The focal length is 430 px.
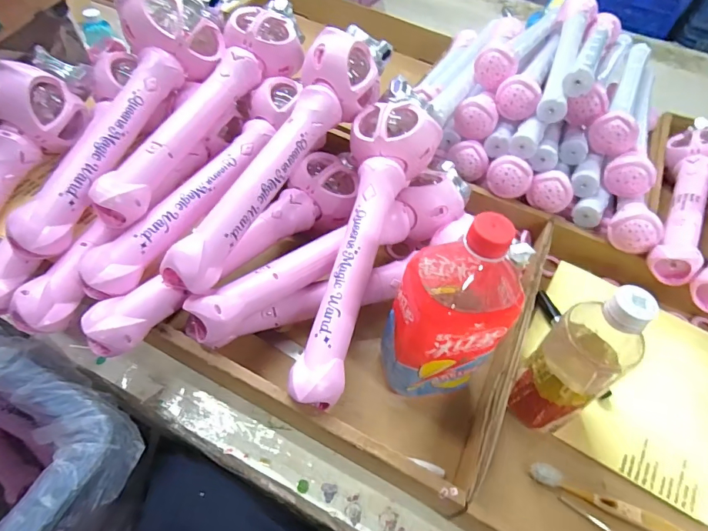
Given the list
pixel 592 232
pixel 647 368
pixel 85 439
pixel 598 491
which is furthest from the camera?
pixel 592 232

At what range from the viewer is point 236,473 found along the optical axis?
38.6 centimetres

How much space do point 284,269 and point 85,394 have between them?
0.21 m

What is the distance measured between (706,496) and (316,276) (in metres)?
0.42

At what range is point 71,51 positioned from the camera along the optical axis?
1.896 feet

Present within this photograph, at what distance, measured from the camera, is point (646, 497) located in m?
0.40

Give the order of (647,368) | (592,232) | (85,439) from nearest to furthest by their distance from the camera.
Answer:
(85,439), (647,368), (592,232)

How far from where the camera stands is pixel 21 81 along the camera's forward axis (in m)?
0.44

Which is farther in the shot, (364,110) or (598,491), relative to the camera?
(364,110)

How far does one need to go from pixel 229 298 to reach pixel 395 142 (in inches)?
9.43

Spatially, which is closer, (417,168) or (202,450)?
(202,450)

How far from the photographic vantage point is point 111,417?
0.39 m

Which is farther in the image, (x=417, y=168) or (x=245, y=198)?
(x=417, y=168)

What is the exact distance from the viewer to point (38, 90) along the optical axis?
1.544 feet

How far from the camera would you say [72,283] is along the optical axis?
0.39 m

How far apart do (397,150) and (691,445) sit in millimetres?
421

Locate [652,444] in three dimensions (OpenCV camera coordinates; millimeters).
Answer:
(296, 177, 425)

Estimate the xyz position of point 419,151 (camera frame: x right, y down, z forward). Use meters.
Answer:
(0.073, -0.126, 0.476)

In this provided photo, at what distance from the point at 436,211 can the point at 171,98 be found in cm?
33.4

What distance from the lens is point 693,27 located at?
1777mm

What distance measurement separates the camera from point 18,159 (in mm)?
446

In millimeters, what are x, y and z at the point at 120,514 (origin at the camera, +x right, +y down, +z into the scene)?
(-239, 255, 441)

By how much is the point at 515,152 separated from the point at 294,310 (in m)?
0.34
